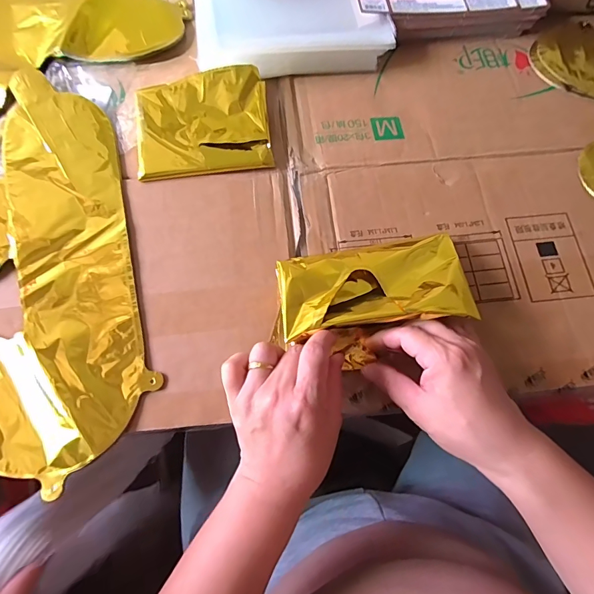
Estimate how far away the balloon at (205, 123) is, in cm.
41.5
